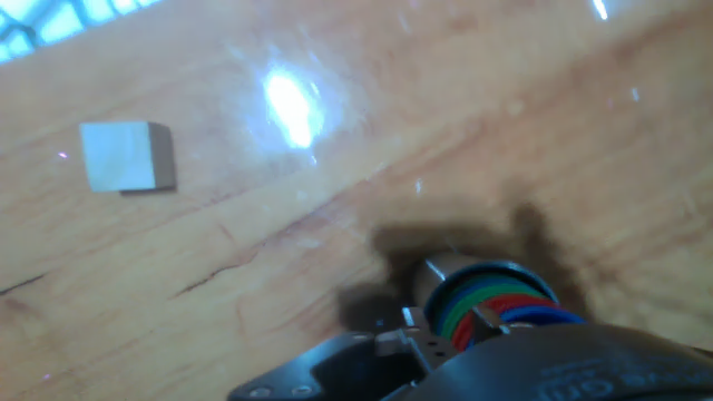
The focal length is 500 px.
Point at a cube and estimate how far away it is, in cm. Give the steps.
Location: (127, 148)
Edge pixels: (85, 157), (171, 153)
Span in the image = sqrt((171 - 85)^2 + (157 - 153)^2) = 86 px
Physical span ≈ 6.3 cm
Depth = focal length * physical span / span in the image = 500 * 6.3 / 86 = 36.6 cm
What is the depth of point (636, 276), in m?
0.455
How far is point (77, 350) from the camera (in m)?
0.426
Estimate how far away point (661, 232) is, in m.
0.453
